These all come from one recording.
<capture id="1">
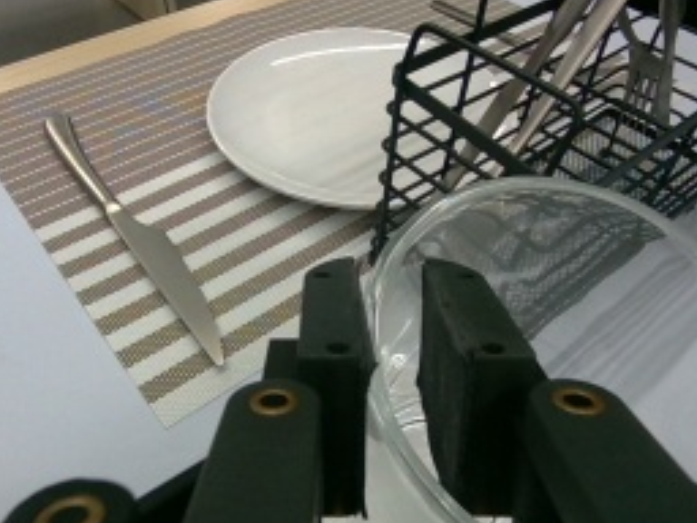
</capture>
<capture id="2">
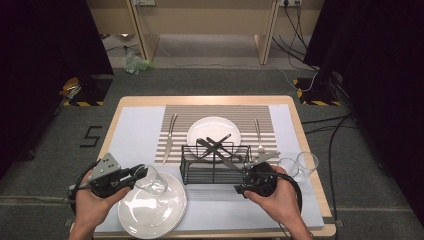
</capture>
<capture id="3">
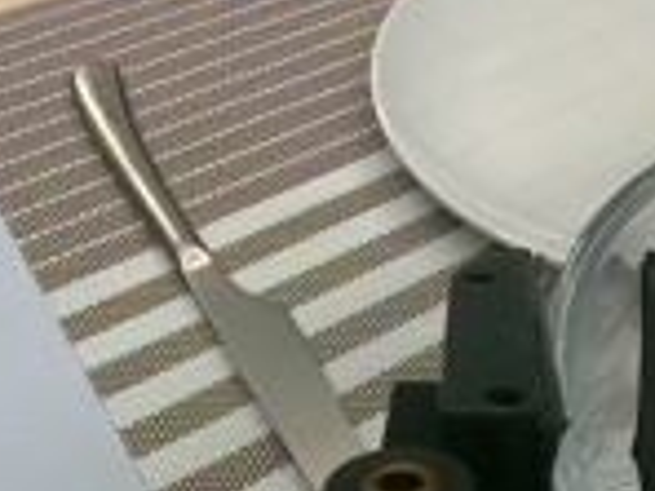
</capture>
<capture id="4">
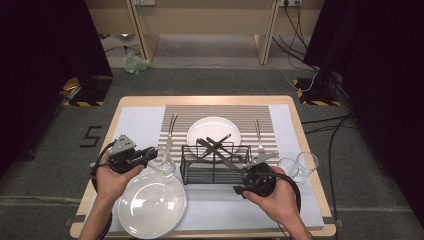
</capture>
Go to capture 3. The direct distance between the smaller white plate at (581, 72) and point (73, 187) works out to 0.181m.
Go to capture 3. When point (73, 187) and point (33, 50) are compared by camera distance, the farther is point (33, 50).
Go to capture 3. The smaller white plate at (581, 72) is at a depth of 0.346m.
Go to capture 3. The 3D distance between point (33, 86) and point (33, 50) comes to 0.022m.
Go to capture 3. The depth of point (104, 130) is 0.345m.
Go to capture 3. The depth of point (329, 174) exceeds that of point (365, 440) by 0.071m.
